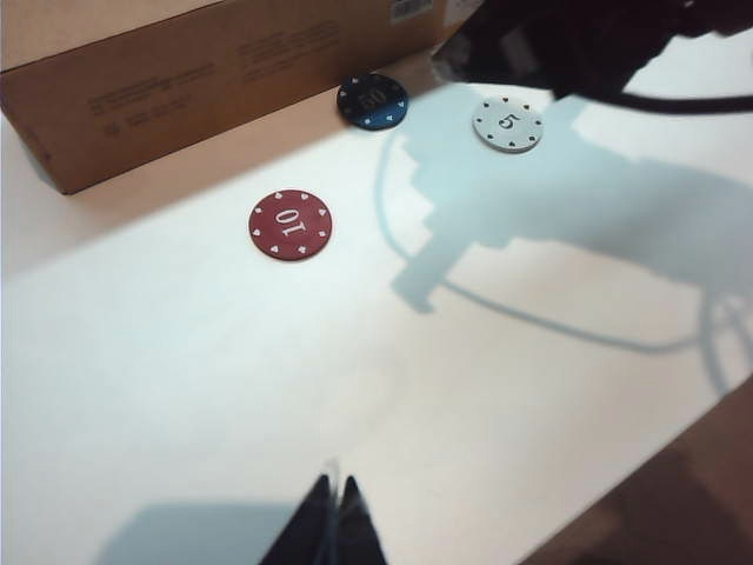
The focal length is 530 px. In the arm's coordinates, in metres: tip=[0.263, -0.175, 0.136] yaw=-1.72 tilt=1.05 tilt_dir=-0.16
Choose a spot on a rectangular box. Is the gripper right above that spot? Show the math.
Rectangular box: at (154, 60)
Going straight down, the gripper lands at: (350, 555)
Offset right in the image ≈ -0.089 m
Offset up in the image ≈ 0.178 m
Image right, in the arm's axes = (cos(yaw), sin(yaw)) = (cos(-1.72), sin(-1.72)) = (-0.149, -0.989)
Image up, in the arm's axes = (-sin(yaw), cos(yaw)) = (0.989, -0.149)
Move = offset right × image right + offset up × image up = -0.089 × (-0.149, -0.989) + 0.178 × (0.989, -0.149) = (0.189, 0.061) m
Goal = tip + move = (0.263, -0.175) + (0.189, 0.061) = (0.452, -0.114) m
Distance to move = √(0.189² + 0.061²) = 0.199 m
Lined up (within 0.02 m)? 0.199 ≥ 0.02, so no
